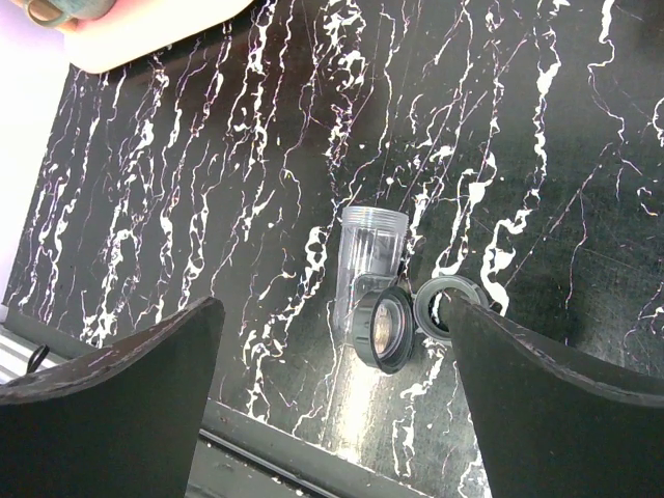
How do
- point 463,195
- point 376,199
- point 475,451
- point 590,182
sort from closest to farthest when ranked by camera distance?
point 475,451, point 590,182, point 463,195, point 376,199

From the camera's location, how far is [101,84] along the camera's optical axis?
0.614m

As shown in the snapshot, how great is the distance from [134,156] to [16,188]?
0.264 meters

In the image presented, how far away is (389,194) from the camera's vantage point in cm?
38.1

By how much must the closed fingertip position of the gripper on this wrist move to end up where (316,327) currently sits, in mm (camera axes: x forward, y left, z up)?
(242, 17, -52)

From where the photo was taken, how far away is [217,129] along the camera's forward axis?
0.492m

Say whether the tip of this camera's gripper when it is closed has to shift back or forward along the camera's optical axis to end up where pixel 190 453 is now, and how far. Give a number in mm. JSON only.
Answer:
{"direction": "back", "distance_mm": 31}

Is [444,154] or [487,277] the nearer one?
[487,277]

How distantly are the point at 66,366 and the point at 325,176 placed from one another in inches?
13.69

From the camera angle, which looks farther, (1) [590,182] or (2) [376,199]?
(2) [376,199]

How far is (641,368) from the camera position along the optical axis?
0.913ft

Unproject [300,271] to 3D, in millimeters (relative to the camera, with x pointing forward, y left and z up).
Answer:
(409, 36, -18)

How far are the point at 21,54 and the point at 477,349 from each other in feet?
2.671

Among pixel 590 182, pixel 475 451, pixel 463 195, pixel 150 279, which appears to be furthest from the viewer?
pixel 150 279

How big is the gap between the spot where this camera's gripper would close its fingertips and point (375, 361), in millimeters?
163

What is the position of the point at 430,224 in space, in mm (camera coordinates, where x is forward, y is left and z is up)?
(359, -83, 25)

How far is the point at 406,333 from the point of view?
0.344 m

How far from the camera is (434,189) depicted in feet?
1.190

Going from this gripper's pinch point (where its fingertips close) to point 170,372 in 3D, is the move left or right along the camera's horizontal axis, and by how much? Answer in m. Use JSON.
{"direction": "left", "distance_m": 0.040}

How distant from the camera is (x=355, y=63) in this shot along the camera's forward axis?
1.381ft

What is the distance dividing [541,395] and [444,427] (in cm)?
28.2

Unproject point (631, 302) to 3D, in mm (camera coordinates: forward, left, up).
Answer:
(287, -210, -35)

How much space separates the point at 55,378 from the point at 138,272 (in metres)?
0.471

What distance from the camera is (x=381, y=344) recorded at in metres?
0.329

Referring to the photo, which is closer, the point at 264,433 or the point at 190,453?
the point at 190,453

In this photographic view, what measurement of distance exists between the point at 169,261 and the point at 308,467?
28.2 centimetres

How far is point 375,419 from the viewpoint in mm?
352
